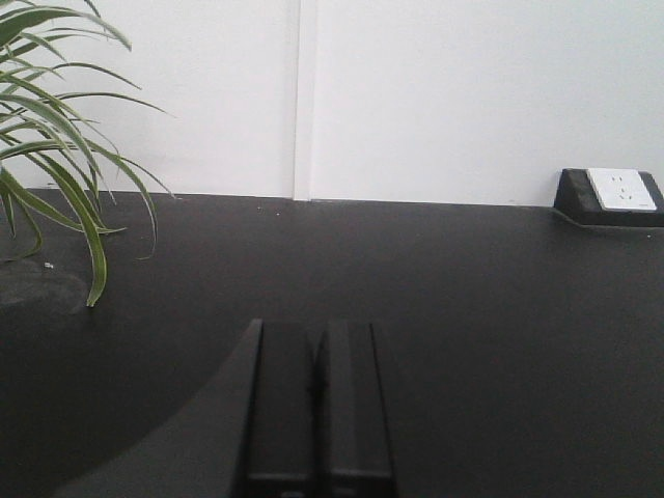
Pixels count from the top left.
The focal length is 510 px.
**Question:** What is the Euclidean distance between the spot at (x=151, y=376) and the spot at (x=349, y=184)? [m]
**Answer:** 0.517 m

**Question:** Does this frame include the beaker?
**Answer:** No

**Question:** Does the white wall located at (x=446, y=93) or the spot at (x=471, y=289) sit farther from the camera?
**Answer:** The white wall located at (x=446, y=93)

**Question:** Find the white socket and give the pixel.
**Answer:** (x=621, y=191)

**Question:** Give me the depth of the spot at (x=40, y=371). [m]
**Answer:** 0.390 m

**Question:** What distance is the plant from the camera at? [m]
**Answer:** 0.477 m

